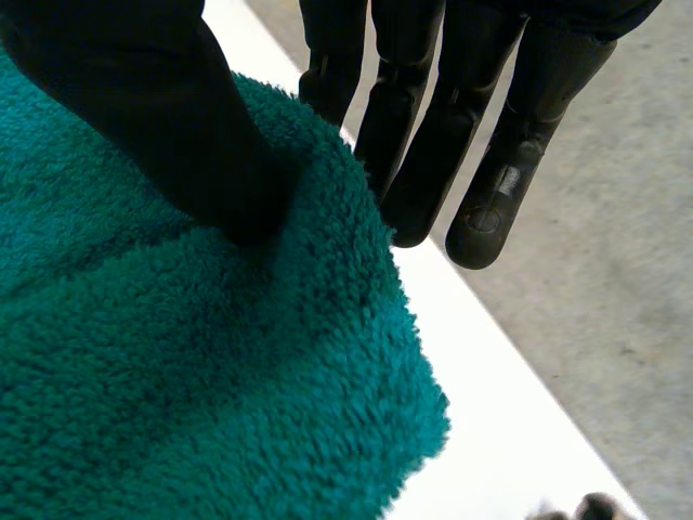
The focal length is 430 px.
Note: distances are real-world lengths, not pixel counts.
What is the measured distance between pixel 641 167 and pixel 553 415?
0.308 m

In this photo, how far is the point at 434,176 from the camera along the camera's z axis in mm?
126

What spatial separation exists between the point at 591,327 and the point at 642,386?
85 mm

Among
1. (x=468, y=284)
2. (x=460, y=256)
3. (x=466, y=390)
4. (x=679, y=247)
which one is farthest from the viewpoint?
(x=468, y=284)

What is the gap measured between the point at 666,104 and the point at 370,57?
1.242ft

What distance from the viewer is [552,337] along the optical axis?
1.804 feet

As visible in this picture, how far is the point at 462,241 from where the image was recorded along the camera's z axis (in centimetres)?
11.6

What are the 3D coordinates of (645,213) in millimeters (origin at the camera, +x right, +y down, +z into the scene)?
(347, -49, 483)

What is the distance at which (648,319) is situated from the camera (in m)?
0.494

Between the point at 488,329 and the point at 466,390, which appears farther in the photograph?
the point at 488,329

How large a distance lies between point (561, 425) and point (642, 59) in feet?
1.412

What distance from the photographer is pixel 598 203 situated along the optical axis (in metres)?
0.507

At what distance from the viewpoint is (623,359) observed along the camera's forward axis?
512 millimetres

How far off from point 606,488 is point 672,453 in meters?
0.092

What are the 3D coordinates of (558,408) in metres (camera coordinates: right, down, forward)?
(0.273, 0.194, 0.538)

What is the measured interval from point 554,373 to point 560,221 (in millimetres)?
198

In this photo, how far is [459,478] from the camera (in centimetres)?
30.8

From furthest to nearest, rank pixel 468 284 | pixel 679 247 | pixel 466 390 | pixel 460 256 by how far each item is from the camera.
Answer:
pixel 468 284, pixel 679 247, pixel 466 390, pixel 460 256

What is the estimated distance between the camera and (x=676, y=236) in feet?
1.547

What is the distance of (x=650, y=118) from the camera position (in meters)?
0.471

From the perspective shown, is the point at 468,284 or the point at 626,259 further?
the point at 468,284

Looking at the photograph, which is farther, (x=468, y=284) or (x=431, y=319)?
(x=468, y=284)

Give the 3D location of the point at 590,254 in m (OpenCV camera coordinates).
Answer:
(0.302, -0.003, 0.517)
